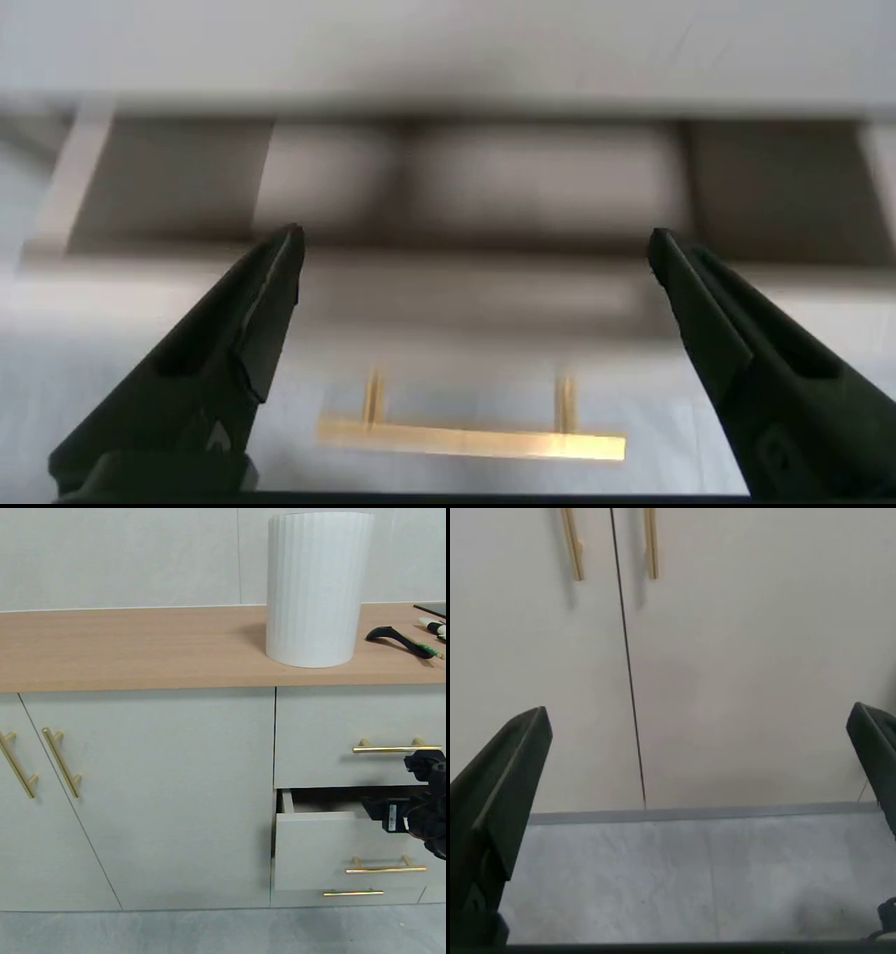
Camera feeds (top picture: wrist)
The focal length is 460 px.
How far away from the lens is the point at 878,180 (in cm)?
17.4

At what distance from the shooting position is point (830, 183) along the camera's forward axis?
0.652 feet
